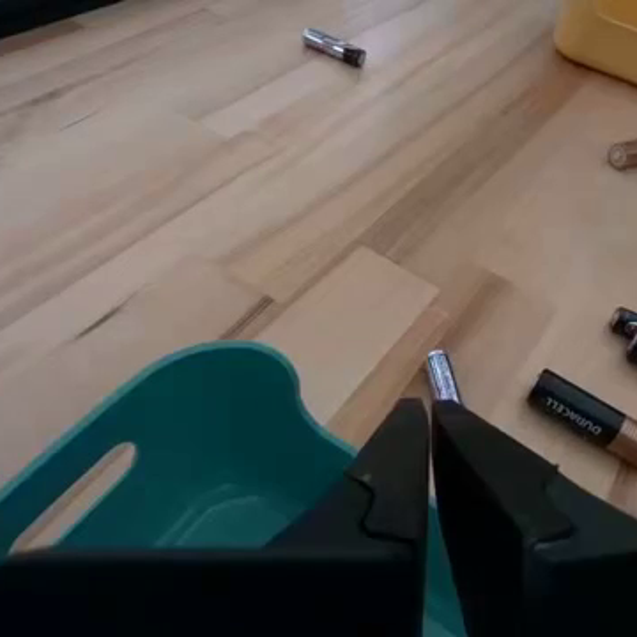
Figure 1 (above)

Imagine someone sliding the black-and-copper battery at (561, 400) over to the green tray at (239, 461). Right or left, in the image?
left

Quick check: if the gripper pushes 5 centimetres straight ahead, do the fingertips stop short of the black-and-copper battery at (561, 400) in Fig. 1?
yes

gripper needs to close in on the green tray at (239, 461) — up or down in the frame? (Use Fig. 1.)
down

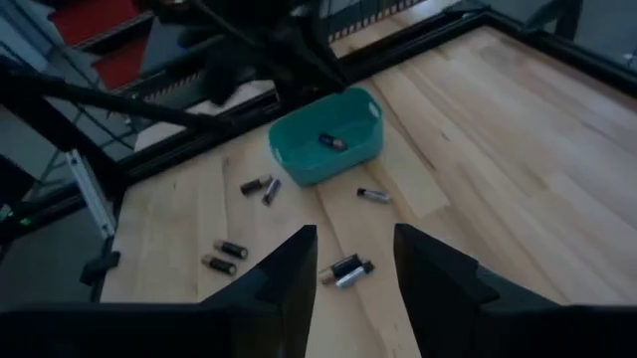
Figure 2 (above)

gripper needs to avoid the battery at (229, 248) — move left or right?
right

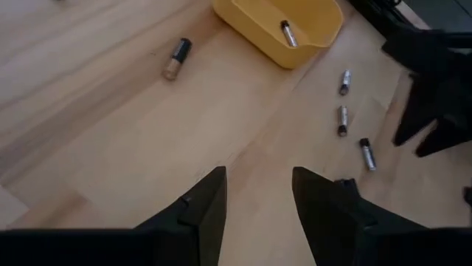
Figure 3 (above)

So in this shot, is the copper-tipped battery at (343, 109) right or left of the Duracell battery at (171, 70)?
right

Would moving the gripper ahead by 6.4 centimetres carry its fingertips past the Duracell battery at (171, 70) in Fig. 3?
no

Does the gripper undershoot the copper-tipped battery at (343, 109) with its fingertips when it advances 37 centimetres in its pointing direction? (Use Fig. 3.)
no

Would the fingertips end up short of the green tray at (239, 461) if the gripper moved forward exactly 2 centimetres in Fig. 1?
yes

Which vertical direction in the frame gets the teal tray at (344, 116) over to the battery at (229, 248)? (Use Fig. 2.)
down

